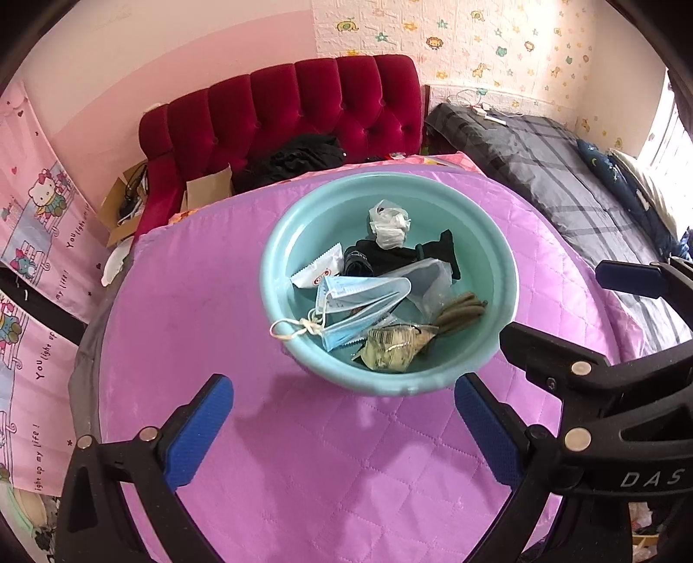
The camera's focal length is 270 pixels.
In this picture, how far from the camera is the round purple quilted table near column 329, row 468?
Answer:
0.248 meters
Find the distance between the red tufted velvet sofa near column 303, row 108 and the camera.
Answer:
0.877 meters
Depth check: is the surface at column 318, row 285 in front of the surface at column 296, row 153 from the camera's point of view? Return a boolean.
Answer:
true
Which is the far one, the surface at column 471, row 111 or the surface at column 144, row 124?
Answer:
the surface at column 471, row 111
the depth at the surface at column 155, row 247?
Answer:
0.403 meters
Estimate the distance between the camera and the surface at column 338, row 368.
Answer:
0.211 meters
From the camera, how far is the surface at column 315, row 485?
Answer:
0.238 meters
